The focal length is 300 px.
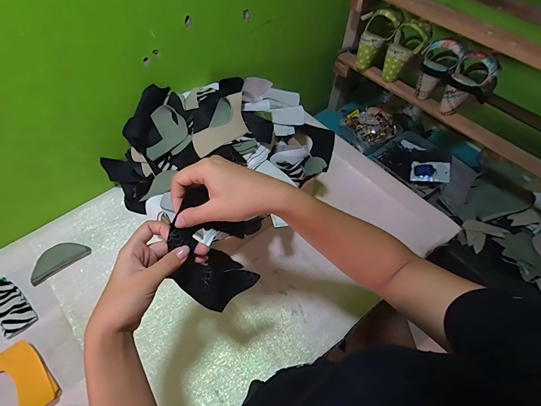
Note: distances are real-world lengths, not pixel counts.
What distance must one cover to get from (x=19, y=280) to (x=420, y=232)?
2.878ft

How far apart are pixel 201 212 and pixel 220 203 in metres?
0.023

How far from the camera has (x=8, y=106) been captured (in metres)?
0.491

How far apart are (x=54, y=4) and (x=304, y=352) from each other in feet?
2.327

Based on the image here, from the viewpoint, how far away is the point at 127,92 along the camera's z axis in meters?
0.614

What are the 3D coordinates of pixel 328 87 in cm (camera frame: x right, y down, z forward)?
(20.4, -40.8, 108.0)

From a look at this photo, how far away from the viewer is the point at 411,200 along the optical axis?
2.450ft

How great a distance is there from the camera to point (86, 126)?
605 mm

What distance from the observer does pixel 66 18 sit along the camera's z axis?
47.4 cm

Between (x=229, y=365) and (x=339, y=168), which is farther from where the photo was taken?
(x=339, y=168)

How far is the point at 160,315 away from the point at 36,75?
47.5 cm

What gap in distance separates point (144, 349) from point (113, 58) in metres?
0.543

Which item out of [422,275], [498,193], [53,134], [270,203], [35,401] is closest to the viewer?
[270,203]

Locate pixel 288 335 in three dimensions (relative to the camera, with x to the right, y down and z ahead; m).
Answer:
(0.034, 0.254, 0.584)

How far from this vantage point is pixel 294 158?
0.655 m

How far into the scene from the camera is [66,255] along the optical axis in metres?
0.642

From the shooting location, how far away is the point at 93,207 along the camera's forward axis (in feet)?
2.336

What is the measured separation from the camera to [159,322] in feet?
1.905

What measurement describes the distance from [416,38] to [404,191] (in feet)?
1.453

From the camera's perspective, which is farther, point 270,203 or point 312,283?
point 312,283

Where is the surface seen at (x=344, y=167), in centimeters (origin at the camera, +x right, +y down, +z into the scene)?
(19.2, -9.3, 80.3)

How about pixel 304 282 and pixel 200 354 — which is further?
pixel 304 282

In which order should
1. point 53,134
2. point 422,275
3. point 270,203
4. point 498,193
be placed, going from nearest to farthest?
point 270,203
point 422,275
point 53,134
point 498,193
